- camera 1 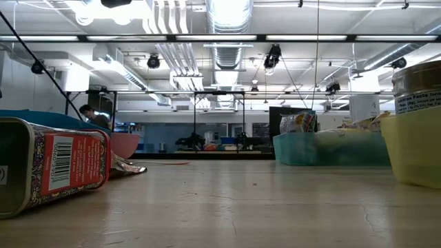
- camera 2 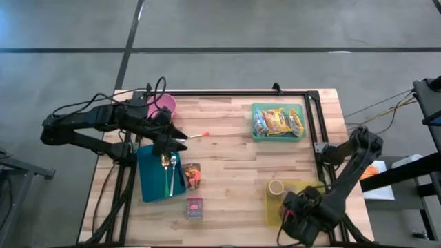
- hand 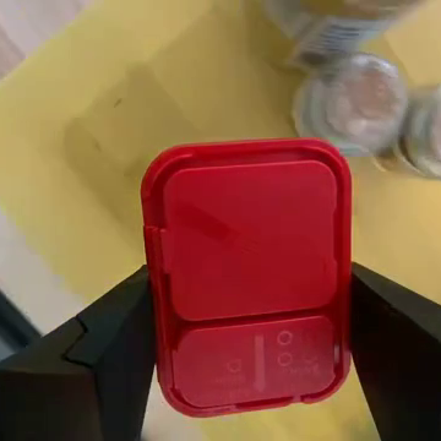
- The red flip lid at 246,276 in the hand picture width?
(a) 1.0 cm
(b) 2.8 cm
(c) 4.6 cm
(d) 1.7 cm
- c
